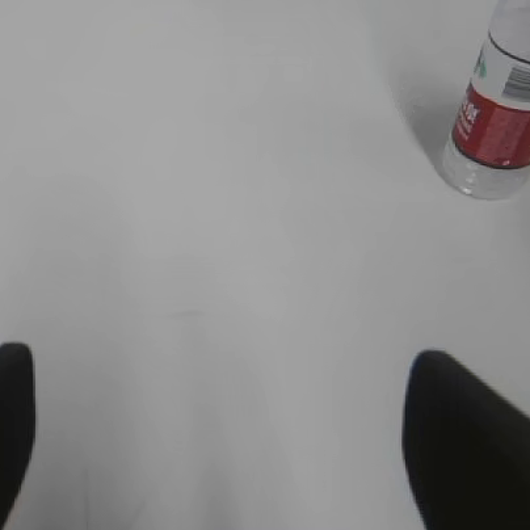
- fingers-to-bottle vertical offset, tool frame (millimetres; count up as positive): 12
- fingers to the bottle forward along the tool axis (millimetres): 290
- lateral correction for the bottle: right
